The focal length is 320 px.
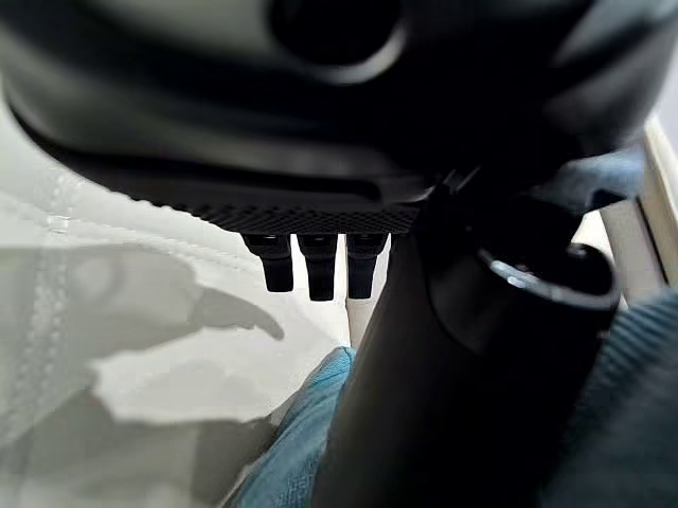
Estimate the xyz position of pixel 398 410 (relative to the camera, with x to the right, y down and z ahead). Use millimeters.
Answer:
(10, 32, 72)

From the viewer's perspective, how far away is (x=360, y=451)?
8.0 centimetres

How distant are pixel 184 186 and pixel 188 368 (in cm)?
15.7

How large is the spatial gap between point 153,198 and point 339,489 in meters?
0.084

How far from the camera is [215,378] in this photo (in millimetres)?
198

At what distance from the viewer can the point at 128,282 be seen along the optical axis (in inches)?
6.50

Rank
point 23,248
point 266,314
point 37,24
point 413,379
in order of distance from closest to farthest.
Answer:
point 37,24 → point 413,379 → point 23,248 → point 266,314

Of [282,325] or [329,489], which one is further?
[282,325]

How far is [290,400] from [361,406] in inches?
7.17

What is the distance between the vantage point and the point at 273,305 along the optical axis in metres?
0.248

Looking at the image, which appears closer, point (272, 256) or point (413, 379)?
point (413, 379)

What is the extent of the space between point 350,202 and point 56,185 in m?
0.156

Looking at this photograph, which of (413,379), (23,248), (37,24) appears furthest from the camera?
(23,248)

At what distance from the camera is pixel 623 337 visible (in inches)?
2.37

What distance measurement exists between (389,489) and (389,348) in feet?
0.104

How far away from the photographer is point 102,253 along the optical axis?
0.156 metres

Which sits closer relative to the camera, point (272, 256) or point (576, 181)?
point (576, 181)

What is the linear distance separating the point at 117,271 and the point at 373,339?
147 mm

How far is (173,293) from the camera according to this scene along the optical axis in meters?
0.184

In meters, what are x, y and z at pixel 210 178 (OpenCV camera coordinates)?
(-0.027, -0.017, 0.061)

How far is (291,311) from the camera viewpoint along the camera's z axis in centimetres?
26.5

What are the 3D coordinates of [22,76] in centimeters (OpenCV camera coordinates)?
(-5.0, -2.8, 4.7)

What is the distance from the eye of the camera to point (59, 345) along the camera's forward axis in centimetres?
13.9
